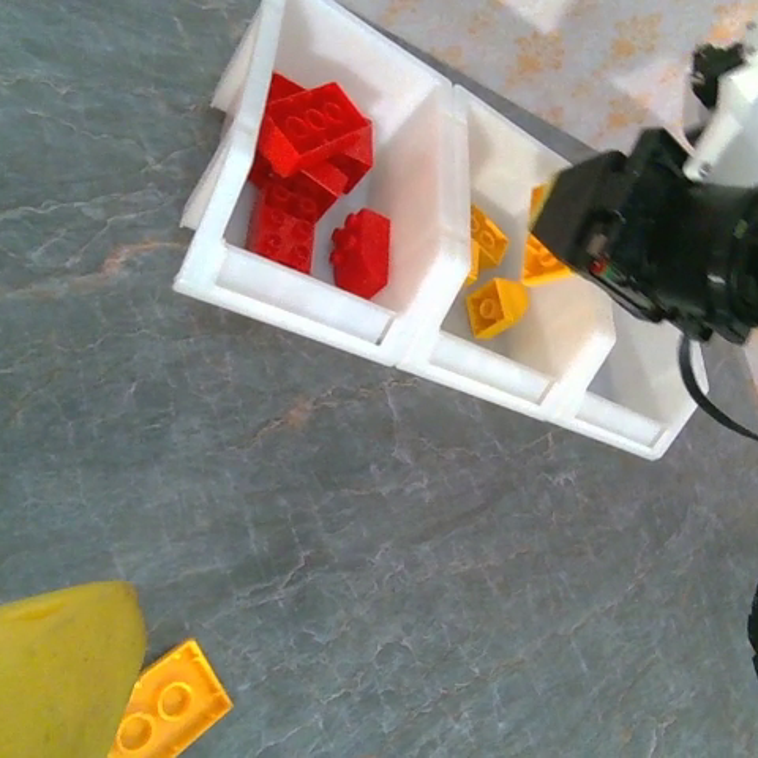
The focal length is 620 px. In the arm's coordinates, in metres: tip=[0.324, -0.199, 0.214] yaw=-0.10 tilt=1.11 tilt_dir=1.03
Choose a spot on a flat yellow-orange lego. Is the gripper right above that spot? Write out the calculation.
Flat yellow-orange lego: at (171, 719)
Going straight down, the gripper lands at: (99, 673)
Gap right in the picture ≈ 0.026 m
Gap up in the picture ≈ -0.016 m
Picture right, in the arm's axes = (cos(yaw), sin(yaw)) = (cos(-0.10), sin(-0.10)) = (0.995, -0.100)
Picture up, in the arm's axes = (-sin(yaw), cos(yaw)) = (0.100, 0.995)
Move = gap right · picture right + gap up · picture up = 0.026 · (0.995, -0.100) + (-0.016) · (0.100, 0.995) = (0.024, -0.019) m
Target = tip + move = (0.324, -0.199) + (0.024, -0.019) = (0.348, -0.218) m
Distance to move = √(0.024² + (-0.019)²) = 0.031 m
Lined up (within 0.02 m)? 0.031 ≥ 0.02, so no
